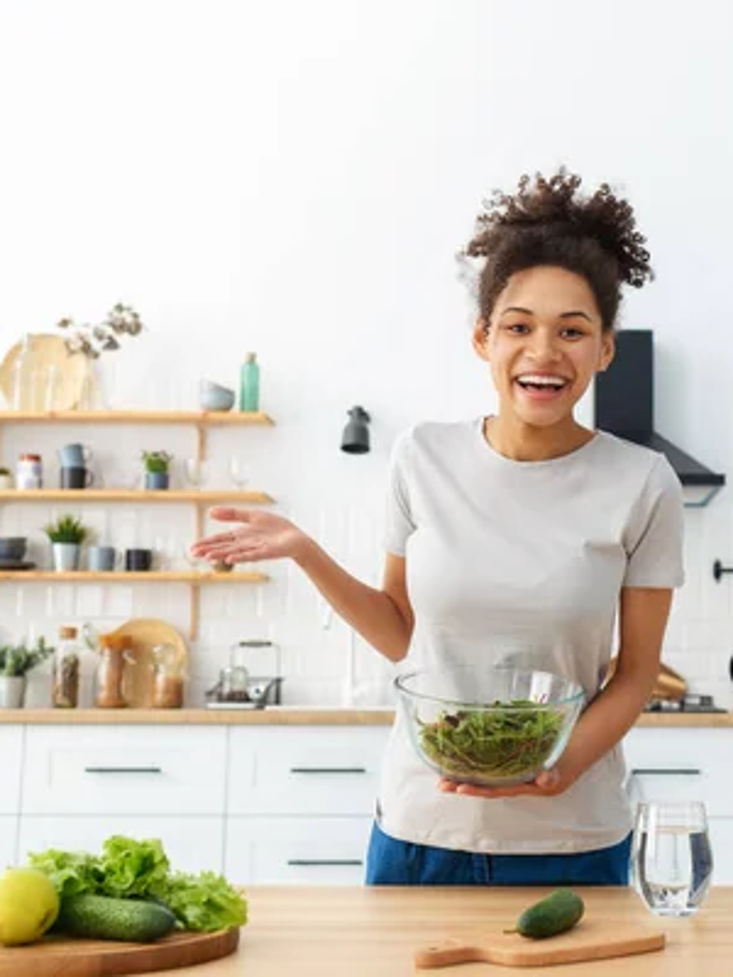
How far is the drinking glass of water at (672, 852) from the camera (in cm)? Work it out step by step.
Opposite edges: (672, 802), (672, 916)
True span: about 11.8 cm
Span in the image = 916 - 802 = 114 px
Focal length: about 1350 px
Depth = focal length * true span / span in the image = 1350 * 11.8 / 114 = 139.7 cm
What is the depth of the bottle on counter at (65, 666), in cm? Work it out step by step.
Opposite edges: (67, 624), (64, 708)
True span: about 25.6 cm
Span in the image = sqrt((67 - 64)^2 + (708 - 624)^2) = 84 px
Depth = focal length * true span / span in the image = 1350 * 25.6 / 84 = 411.4 cm
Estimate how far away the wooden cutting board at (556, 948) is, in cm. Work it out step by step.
Opposite edges: (413, 961), (667, 939)
True span: about 22.9 cm
Span in the image = sqrt((667 - 413)^2 + (961 - 939)^2) = 255 px
Depth = focal length * true span / span in the image = 1350 * 22.9 / 255 = 121.2 cm
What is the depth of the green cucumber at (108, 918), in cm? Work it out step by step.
Opposite edges: (58, 914), (175, 924)
True span: about 10.5 cm
Span in the image = sqrt((175 - 58)^2 + (924 - 914)^2) = 117 px
Depth = focal length * true span / span in the image = 1350 * 10.5 / 117 = 121.2 cm
